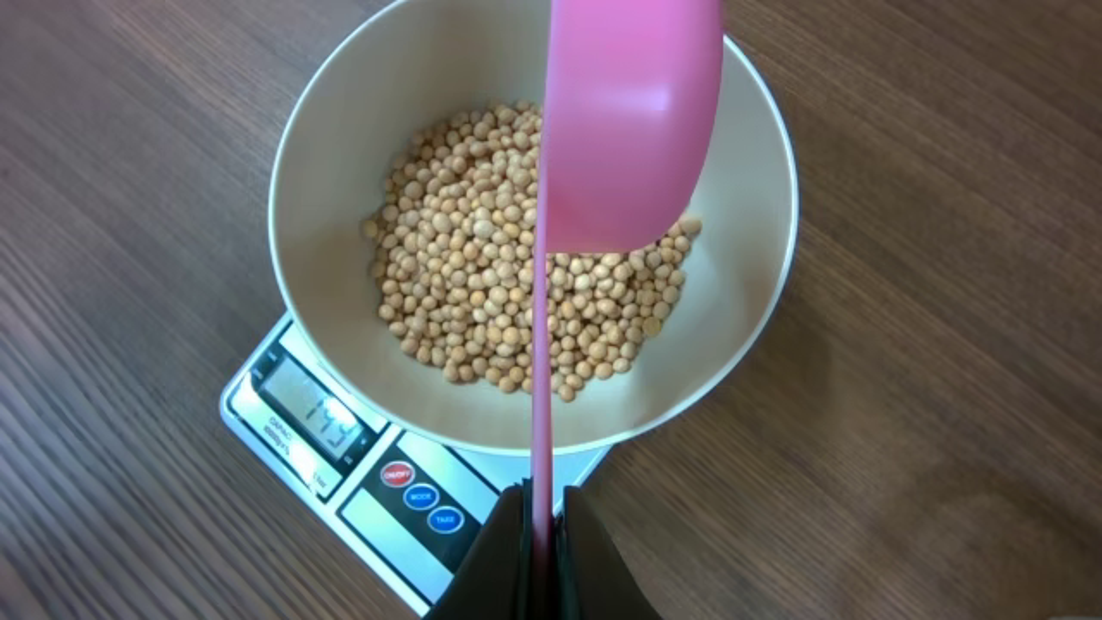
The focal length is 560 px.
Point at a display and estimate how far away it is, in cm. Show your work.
Position in the image: (322, 415)
Edges: (273, 371), (351, 444)
Size in the image = sqrt((351 - 273)^2 + (444 - 371)^2) = 107 px
Actual size ≈ 5.0 cm
Distance from the camera = focal length * actual size / size in the image = 560 * 5.0 / 107 = 26.2 cm
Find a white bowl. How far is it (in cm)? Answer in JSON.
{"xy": [441, 54], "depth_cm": 21.3}
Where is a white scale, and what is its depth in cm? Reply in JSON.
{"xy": [400, 491], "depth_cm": 23.9}
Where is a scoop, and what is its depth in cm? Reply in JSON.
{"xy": [632, 49], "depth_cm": 9.6}
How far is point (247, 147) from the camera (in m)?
0.300
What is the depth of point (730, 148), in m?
0.200
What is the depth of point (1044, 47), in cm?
29.2
